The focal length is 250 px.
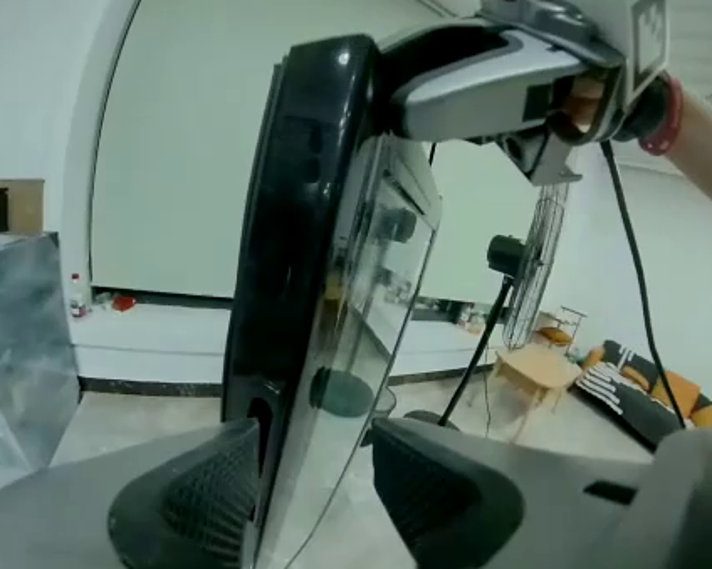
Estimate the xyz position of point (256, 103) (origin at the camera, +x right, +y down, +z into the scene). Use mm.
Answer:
(-436, -851, 980)

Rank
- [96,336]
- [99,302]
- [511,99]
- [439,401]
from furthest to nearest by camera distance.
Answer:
[439,401] → [99,302] → [96,336] → [511,99]

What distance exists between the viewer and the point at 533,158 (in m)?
0.145

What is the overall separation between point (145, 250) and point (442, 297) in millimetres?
1920

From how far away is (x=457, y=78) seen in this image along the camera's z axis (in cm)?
8.8

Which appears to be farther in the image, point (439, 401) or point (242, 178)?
point (439, 401)

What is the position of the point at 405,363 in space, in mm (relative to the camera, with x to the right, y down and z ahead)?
(326, 507, 1603)

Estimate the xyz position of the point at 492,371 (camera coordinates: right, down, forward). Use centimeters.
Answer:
(93.8, 57.9, 160.1)

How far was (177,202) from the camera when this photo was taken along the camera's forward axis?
0.958m

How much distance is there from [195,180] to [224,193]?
0.146 m

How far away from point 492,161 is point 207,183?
1927 millimetres

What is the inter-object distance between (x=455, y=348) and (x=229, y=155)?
6.168 ft

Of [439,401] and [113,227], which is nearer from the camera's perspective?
[113,227]

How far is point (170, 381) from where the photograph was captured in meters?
1.002

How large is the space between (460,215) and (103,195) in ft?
6.887

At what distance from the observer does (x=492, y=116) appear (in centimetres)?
9.6

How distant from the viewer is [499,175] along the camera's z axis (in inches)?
72.00

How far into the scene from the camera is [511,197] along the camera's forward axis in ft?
6.463

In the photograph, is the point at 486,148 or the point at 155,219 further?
the point at 486,148

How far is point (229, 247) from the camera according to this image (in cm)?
113.8

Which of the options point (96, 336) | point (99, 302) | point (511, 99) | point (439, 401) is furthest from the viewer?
point (439, 401)

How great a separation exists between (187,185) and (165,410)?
109.5 cm

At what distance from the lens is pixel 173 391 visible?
1024 millimetres
